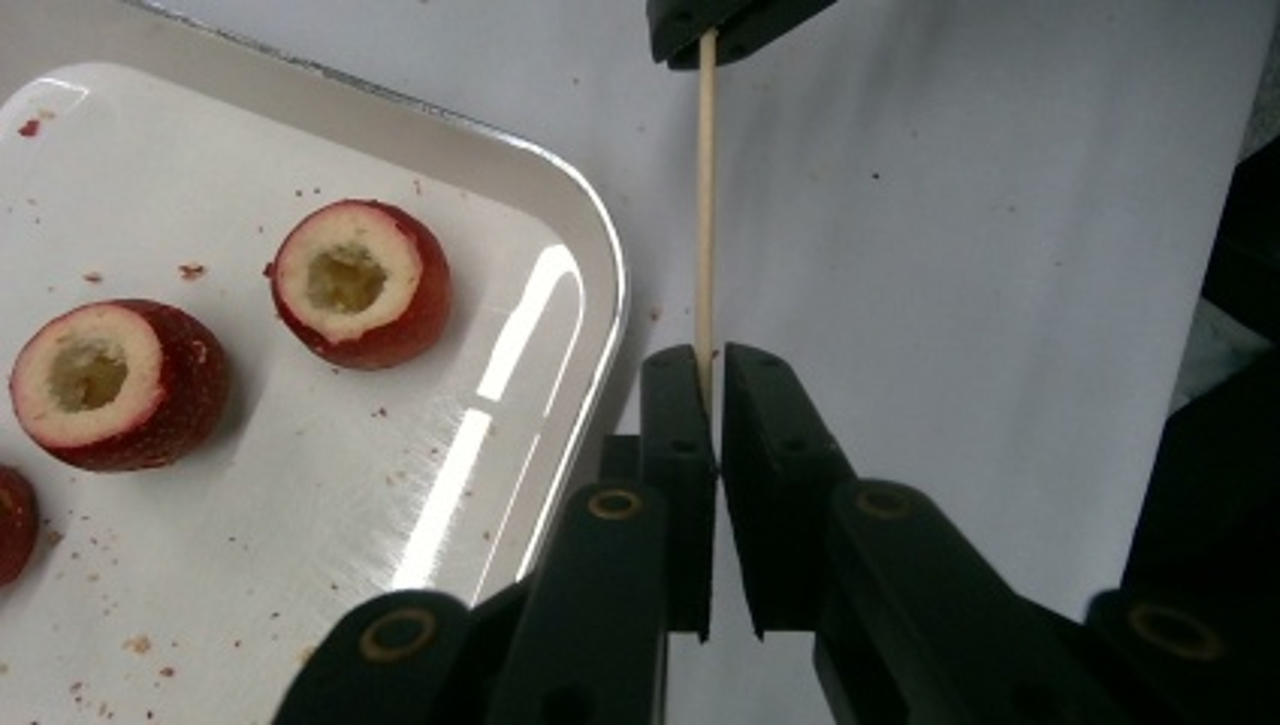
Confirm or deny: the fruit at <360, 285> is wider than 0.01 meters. Yes
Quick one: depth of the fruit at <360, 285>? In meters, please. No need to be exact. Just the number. 0.12
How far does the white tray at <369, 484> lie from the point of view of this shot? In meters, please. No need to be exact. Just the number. 0.13
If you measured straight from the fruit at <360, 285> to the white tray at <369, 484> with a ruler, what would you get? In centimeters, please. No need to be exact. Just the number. 4
